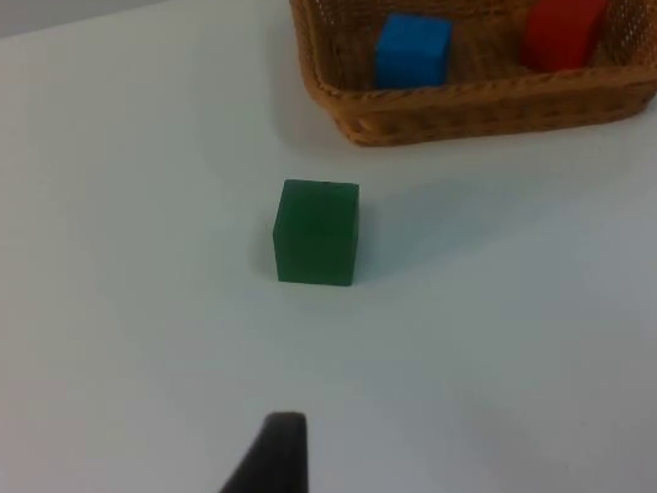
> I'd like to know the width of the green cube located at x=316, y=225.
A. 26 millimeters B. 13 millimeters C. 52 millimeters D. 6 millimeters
C
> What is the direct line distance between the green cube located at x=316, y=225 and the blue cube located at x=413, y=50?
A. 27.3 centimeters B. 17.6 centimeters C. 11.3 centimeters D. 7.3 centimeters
B
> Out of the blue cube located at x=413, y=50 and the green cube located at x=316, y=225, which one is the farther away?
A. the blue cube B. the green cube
A
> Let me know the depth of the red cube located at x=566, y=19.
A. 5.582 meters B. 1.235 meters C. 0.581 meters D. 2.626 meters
C
